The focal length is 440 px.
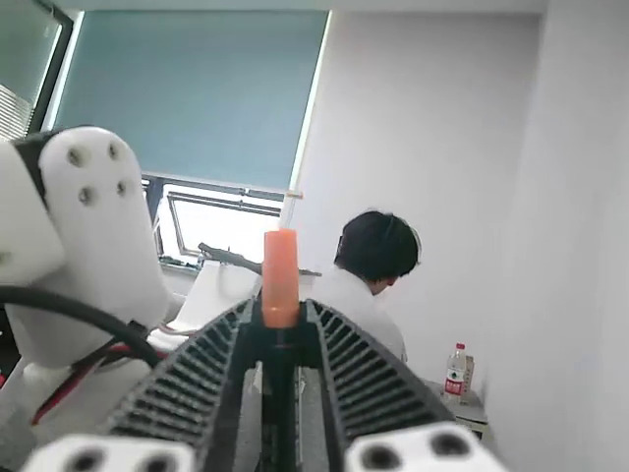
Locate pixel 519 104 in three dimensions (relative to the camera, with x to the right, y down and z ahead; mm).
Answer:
(824, -550, 1859)

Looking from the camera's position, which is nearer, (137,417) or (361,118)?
(137,417)

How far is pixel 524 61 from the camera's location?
1871mm

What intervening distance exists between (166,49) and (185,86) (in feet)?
0.902

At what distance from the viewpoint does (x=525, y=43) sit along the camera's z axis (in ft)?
6.149

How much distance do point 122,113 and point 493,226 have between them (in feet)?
6.728

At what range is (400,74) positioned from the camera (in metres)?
2.038

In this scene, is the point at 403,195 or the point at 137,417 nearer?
the point at 137,417

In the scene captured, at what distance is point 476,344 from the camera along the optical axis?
1742 mm

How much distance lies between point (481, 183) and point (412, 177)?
0.287m

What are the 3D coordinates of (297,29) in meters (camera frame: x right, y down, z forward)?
(-0.127, -1.045, 2.250)

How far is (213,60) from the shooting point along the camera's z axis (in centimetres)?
239.1

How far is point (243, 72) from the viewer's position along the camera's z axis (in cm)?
232.5

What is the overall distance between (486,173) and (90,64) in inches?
91.22

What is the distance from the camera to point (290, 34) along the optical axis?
2258 mm

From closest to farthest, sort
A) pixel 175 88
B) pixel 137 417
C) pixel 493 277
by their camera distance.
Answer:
pixel 137 417 < pixel 493 277 < pixel 175 88

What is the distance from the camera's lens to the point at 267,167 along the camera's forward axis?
2192 mm

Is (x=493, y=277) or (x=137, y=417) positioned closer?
(x=137, y=417)

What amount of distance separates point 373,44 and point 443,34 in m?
0.317

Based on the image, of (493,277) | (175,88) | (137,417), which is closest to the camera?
(137,417)

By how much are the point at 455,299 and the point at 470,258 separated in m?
0.181

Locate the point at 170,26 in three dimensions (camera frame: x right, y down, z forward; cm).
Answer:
(-85.8, -118.9, 251.5)

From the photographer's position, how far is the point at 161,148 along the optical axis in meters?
2.385
